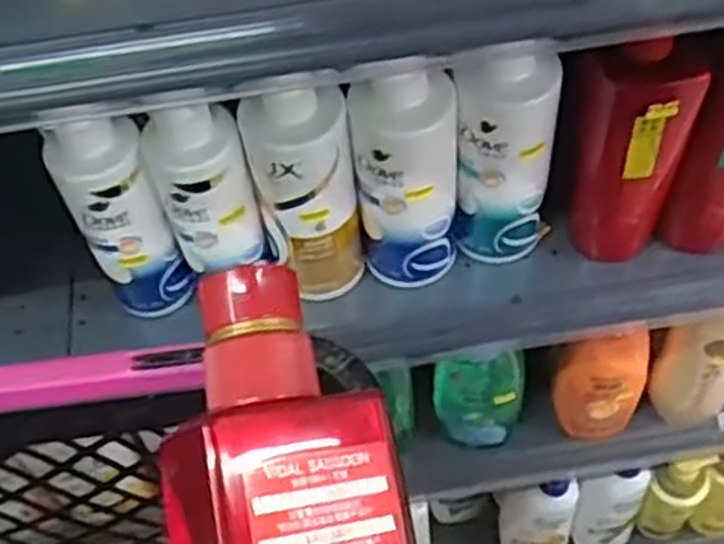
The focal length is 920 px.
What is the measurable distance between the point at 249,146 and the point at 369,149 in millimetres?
83

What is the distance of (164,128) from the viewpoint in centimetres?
62.1

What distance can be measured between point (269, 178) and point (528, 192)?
0.661ft

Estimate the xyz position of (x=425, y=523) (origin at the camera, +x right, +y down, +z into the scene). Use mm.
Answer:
(85, 334, 1226)

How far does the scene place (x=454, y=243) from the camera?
0.773m

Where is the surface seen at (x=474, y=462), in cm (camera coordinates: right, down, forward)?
(13.4, 22.7, 109.7)

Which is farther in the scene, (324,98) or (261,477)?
(324,98)

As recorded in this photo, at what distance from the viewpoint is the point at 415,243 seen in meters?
0.719

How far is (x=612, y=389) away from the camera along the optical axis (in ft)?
3.094

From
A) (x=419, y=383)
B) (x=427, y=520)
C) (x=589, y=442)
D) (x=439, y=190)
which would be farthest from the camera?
(x=427, y=520)

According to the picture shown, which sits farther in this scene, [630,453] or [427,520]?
[427,520]

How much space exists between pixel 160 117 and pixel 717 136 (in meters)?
0.387

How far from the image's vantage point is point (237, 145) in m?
0.641

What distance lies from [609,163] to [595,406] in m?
0.377

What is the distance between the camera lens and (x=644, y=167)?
0.672 metres

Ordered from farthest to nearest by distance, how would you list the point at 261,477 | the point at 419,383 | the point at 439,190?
the point at 419,383
the point at 439,190
the point at 261,477

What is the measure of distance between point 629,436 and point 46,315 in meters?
0.658

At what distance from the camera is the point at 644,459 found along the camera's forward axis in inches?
43.44

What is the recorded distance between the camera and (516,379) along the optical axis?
3.111 feet

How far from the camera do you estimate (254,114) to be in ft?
2.065

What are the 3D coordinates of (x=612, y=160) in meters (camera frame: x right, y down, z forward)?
(0.183, -0.082, 0.671)

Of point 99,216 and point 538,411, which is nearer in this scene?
point 99,216

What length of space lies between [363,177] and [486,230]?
135mm
